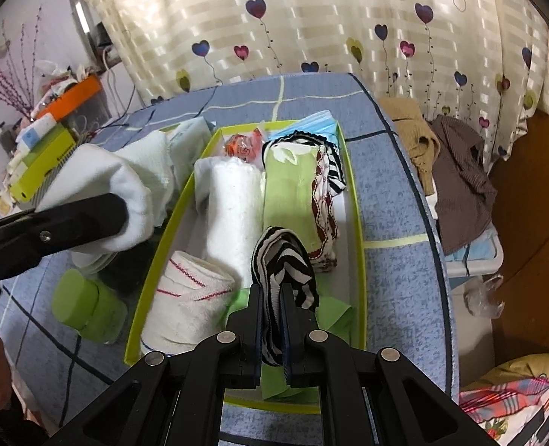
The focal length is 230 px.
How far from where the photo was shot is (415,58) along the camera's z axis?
1.455 feet

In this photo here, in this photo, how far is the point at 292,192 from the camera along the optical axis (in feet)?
0.558

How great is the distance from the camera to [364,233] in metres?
0.189

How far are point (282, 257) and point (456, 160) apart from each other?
0.657 metres

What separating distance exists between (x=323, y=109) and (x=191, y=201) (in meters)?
0.258

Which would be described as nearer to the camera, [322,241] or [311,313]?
[311,313]

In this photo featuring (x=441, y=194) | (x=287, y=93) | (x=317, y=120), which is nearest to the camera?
(x=317, y=120)

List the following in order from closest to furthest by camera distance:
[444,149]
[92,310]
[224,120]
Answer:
1. [92,310]
2. [224,120]
3. [444,149]

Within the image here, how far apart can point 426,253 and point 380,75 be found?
56.2cm

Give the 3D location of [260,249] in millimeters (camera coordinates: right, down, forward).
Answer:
(-7, 14, 123)

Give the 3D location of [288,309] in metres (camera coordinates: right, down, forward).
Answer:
(0.006, 0.038, 0.097)

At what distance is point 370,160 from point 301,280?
0.574ft

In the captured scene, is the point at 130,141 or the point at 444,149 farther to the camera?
the point at 444,149

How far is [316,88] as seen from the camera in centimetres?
40.8

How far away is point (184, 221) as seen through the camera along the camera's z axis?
206 millimetres

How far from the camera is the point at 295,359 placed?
0.070 metres

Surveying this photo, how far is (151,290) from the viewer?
0.518 feet

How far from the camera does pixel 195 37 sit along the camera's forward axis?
432 millimetres

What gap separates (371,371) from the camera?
0.061 meters

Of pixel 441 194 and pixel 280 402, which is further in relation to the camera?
pixel 441 194

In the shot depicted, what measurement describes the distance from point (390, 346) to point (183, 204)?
211mm

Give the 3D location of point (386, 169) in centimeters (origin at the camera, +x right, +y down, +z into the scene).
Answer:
(11.9, -5.8, 22.3)

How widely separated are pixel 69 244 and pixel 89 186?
25 mm
